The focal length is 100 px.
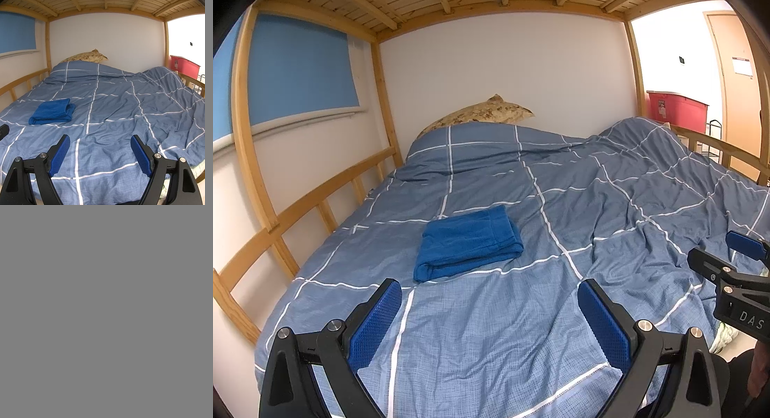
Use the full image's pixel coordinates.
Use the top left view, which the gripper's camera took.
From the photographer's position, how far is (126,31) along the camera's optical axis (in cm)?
111.7

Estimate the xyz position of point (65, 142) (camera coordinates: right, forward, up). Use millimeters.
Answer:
(-40, 92, -43)

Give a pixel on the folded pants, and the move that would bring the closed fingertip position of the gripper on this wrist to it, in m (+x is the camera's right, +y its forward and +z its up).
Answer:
(53,111), offset (-0.245, 0.319, 0.002)

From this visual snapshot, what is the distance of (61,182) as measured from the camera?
0.171 m

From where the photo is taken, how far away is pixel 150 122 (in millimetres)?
424

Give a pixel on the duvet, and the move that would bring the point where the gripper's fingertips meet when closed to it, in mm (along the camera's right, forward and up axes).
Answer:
(114, 110), offset (71, 416, -1)

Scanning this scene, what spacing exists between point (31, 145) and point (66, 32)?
1522 millimetres

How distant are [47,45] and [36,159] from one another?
167.8 centimetres

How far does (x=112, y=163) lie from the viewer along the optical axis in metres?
0.244

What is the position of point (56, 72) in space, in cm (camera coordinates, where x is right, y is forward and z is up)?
(-49.0, 93.6, 32.6)

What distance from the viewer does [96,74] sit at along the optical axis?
1.010m

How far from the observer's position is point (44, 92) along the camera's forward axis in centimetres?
75.6

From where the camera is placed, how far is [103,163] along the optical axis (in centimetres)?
24.4

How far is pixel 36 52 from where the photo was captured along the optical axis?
1052 millimetres

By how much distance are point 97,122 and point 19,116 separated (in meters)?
0.501

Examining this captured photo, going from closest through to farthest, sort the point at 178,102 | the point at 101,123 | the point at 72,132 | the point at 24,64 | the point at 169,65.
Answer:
the point at 72,132
the point at 101,123
the point at 178,102
the point at 24,64
the point at 169,65

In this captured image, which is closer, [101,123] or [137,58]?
[101,123]

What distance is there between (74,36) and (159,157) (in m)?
1.580

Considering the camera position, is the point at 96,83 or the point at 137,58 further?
the point at 137,58
